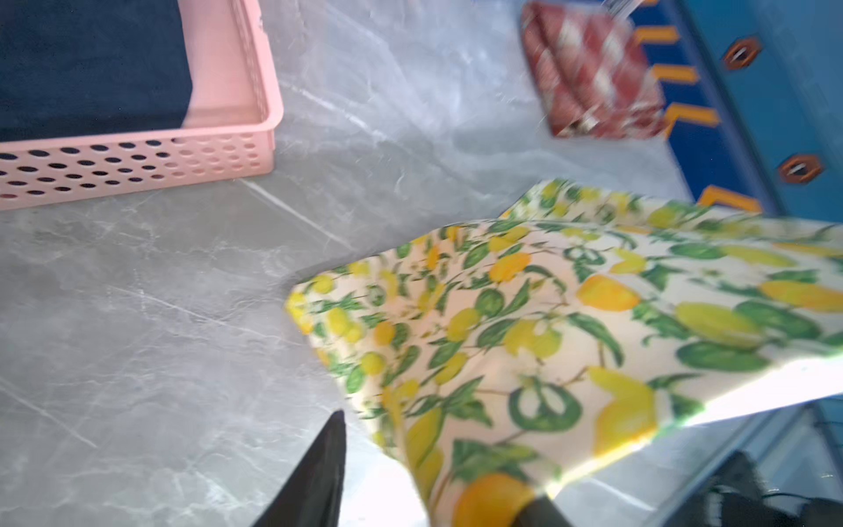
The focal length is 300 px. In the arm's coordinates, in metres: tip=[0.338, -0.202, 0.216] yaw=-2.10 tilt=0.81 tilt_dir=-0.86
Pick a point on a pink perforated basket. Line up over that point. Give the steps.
Pink perforated basket: pixel (221, 145)
Spot straight below the gripper: (340, 380)
Gap right in the image ≈ -0.107 m
Gap up in the image ≈ 0.167 m
Image right, in the arm's axes = (cos(yaw), sin(yaw)) = (cos(-2.10), sin(-2.10)) = (-0.505, -0.863)
Image up, in the arm's axes = (-sin(yaw), cos(yaw)) = (0.863, -0.505)
Move = gap right × image right + gap up × image up = -0.107 × (-0.505, -0.863) + 0.167 × (0.863, -0.505) = (0.198, 0.008) m
Target = tip + move = (0.338, -0.202) + (0.198, 0.008) = (0.536, -0.194) m
Length of the move = √(0.198² + 0.008²) = 0.198 m
Already lined up (within 0.02 m)? 0.198 ≥ 0.02, so no
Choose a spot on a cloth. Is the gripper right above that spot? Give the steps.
Cloth: pixel (95, 72)
Spot straight below the gripper: (340, 380)
Gap right in the image ≈ -0.208 m
Gap up in the image ≈ 0.223 m
Image right, in the arm's axes = (cos(yaw), sin(yaw)) = (cos(-2.10), sin(-2.10)) = (-0.505, -0.863)
Image up, in the arm's axes = (-sin(yaw), cos(yaw)) = (0.863, -0.505)
Move = gap right × image right + gap up × image up = -0.208 × (-0.505, -0.863) + 0.223 × (0.863, -0.505) = (0.297, 0.067) m
Target = tip + move = (0.338, -0.202) + (0.297, 0.067) = (0.635, -0.135) m
Length of the move = √(0.297² + 0.067²) = 0.304 m
Lined up (within 0.02 m)? 0.304 ≥ 0.02, so no
